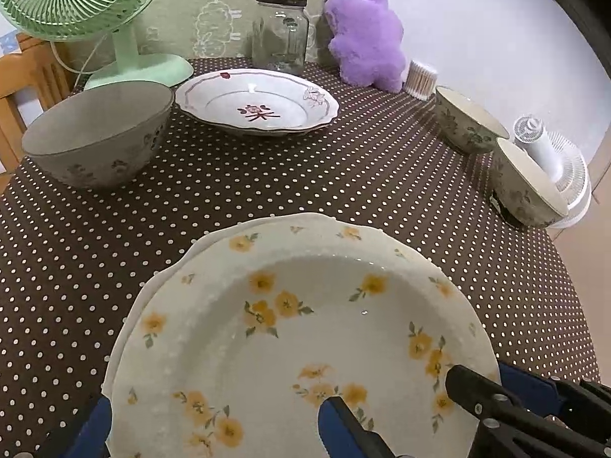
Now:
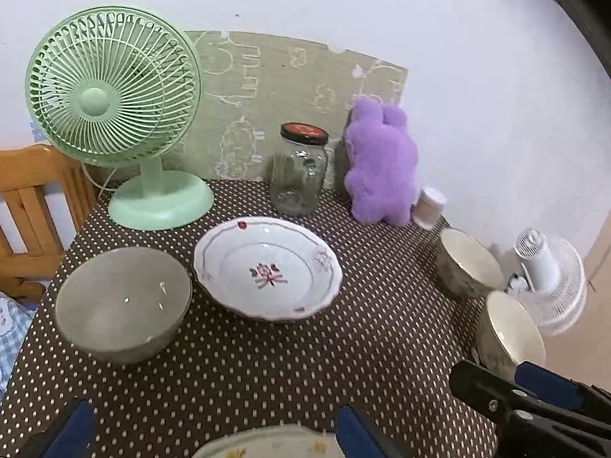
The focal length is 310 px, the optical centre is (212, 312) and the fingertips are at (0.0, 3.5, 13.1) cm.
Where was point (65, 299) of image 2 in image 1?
[38, 128]
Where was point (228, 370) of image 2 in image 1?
[224, 183]
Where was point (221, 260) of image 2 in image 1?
[206, 103]
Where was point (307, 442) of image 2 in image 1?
[333, 227]
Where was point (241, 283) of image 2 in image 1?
[229, 116]
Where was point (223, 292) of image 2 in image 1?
[210, 117]
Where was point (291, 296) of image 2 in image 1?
[286, 124]
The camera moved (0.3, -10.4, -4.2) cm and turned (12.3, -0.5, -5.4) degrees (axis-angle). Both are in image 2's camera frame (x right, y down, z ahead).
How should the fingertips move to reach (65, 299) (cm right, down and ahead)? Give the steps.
Match in image 1: (38, 128)
Lens distortion: too large to triangulate
Depth by eye ≈ 26.6 cm
Right of the camera ≈ -13.7 cm
Down from the camera ≈ -1.2 cm
Offset = (right, down, depth) - fingertips = (-13.7, -1.2, 26.6) - (0.0, 3.5, 13.1) = (-13.7, -4.7, 13.5) cm
Between the fingers? no
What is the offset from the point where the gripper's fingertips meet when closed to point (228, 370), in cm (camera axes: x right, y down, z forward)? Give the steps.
Match in image 1: (224, 183)
Lens distortion: small
With the camera's turn undone = (224, 183) rotated by (-12.3, 0.5, 5.4) degrees = (234, 257)
Shift in y = 257 - 370 = -113 px
Pixels from centre = 257 - 312 = -55 px
Depth = (focal length * move down - pixels from centre * move ahead) / shift = (310 * (-10.4) - (-55) * (-4.2)) / (-113) = (-3224 - 231) / (-113) = -3455 / (-113) = 30.6 cm
Right of the camera = (x - centre x) * depth / focal length = (228 - 212) * 30.6 / 310 = 1.6 cm
Down from the camera = (y - centre y) * depth / focal length = (370 - 312) * 30.6 / 310 = 5.7 cm
Offset = (right, down, depth) - fingertips = (1.6, 5.7, 30.6) - (0.0, 3.5, 13.1) = (1.6, 2.2, 17.5) cm
Between the fingers? no
